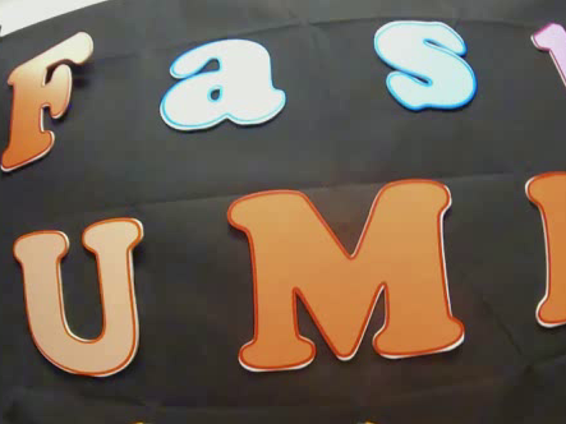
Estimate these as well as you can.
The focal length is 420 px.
Question: If I'm looking through this camera, how far away is the spot at x=127, y=415? I need it in cm.
Answer: 55cm.

Question: Camera-to-spot at x=477, y=418 range? I need it in cm.
Answer: 57cm.

Question: i need the depth for the spot at x=427, y=199
I need it in cm.
Answer: 60cm.

Question: How far is it from the spot at x=127, y=415 over to the spot at x=523, y=201? I need it in cm.
Answer: 78cm.

Question: Has the spot at x=156, y=194 got more than 120cm of space between it and the camera? Answer yes or no.
Answer: No.

Question: distance camera the spot at x=523, y=201
I need it in cm.
Answer: 60cm.

Question: Let me know the depth of the spot at x=263, y=197. I need it in cm.
Answer: 60cm.

Question: distance from camera to the spot at x=428, y=330? I need it in cm.
Answer: 57cm.

